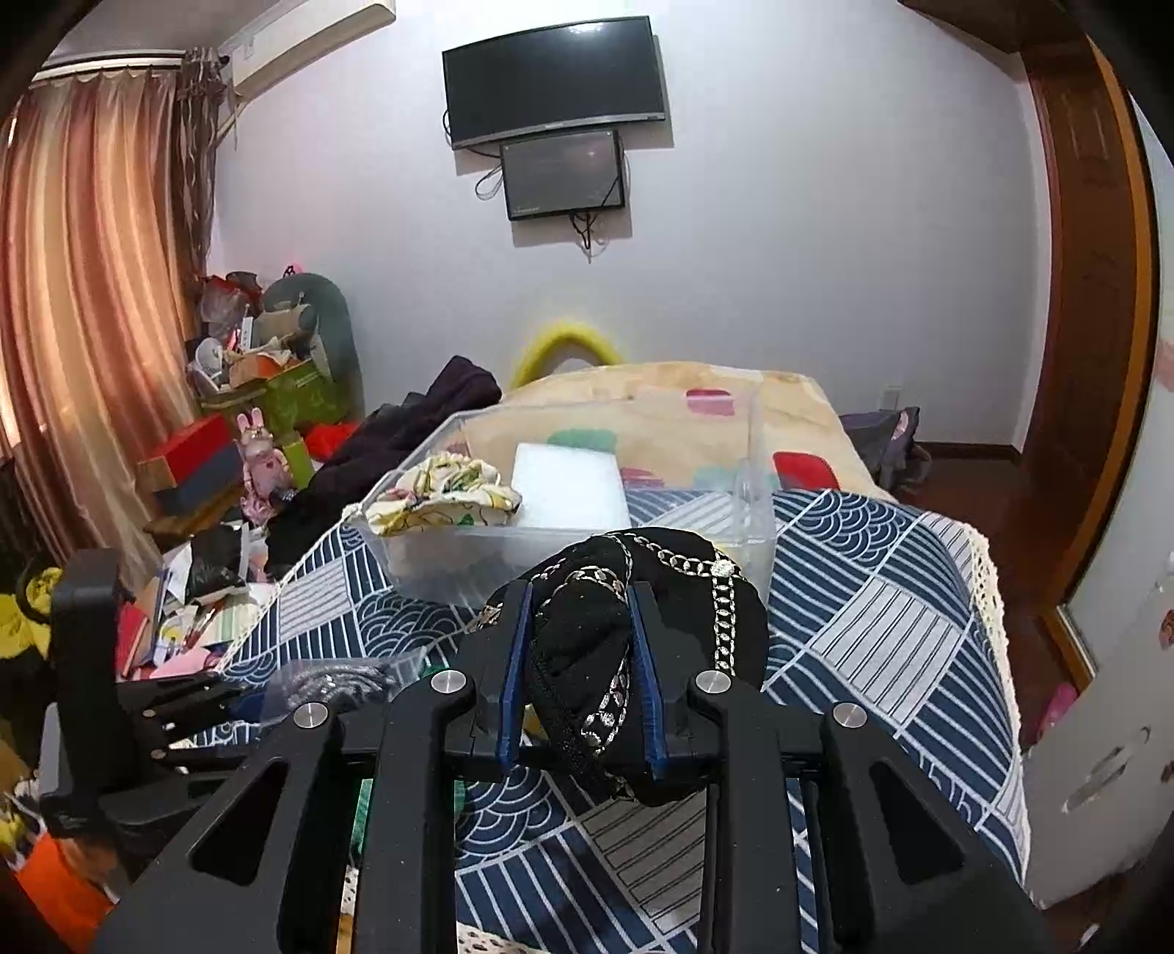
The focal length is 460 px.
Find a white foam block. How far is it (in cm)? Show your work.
Location: (572, 488)
Edges: (510, 484), (623, 489)
Size in pixels = sqrt((623 - 510)^2 + (489 - 484)^2) = 113 px
Actual size: about 7.6 cm
Distance from the camera = focal length * actual size / size in pixels = 460 * 7.6 / 113 = 30.9 cm
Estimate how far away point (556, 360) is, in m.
1.605
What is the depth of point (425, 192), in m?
1.330
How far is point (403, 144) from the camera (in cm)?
122.5
